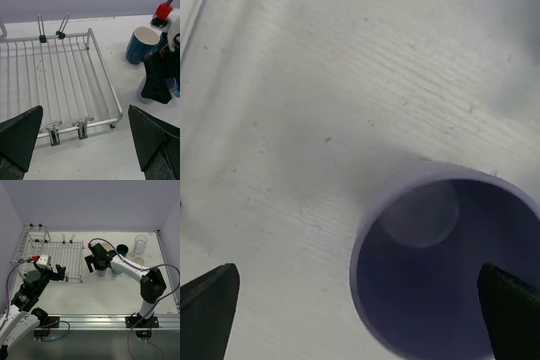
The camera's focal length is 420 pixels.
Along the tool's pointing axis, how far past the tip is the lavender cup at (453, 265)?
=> Around 38 millimetres.
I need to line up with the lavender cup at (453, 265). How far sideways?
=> Right by 52 millimetres.
